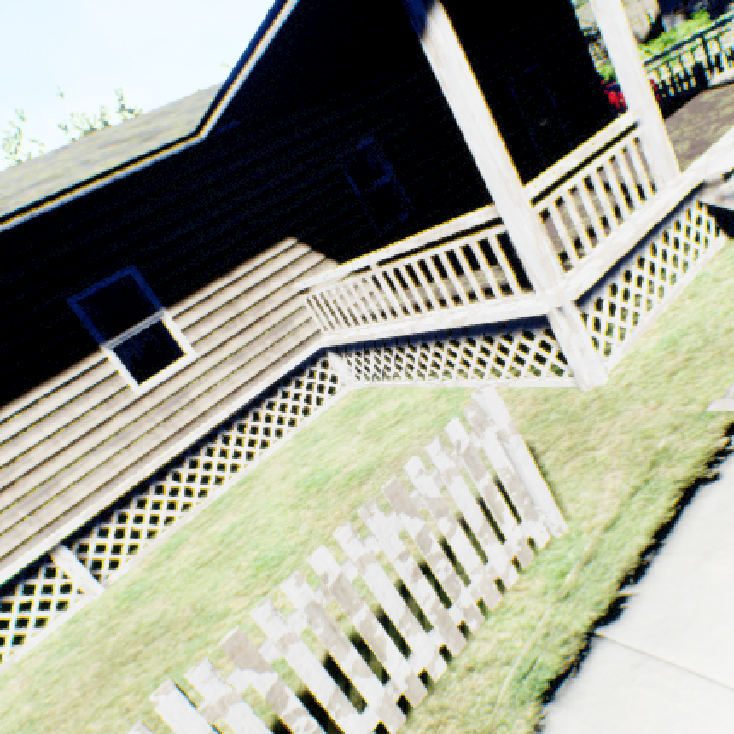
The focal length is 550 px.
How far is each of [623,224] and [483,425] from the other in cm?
359

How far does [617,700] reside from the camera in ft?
8.65

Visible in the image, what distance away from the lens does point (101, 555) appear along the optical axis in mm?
7656

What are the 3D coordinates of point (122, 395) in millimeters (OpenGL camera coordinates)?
(-3458, -409, -7787)

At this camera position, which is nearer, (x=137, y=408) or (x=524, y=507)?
(x=524, y=507)

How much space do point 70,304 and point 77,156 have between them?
3.35 m

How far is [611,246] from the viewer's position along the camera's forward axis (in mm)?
5600

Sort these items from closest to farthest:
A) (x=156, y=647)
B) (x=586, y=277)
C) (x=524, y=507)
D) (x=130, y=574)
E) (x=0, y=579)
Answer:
(x=524, y=507) → (x=586, y=277) → (x=156, y=647) → (x=0, y=579) → (x=130, y=574)

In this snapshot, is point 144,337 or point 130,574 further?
point 144,337

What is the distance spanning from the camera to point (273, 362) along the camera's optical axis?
8974 millimetres

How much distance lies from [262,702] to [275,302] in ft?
20.2

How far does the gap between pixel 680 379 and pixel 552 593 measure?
249 cm

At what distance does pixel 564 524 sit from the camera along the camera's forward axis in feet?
13.1

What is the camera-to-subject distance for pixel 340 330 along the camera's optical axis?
29.3 feet

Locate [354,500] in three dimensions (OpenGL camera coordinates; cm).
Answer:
(-14, -151, -609)

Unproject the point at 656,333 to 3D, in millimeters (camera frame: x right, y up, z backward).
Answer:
(3116, 351, -5828)

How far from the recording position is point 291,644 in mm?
2855

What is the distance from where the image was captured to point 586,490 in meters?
4.24

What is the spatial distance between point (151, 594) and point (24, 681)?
168 cm

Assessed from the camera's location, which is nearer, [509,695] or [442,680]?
[509,695]

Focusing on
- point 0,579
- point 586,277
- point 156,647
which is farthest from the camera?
point 0,579

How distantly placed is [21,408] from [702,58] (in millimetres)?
31986

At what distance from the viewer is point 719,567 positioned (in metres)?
2.97
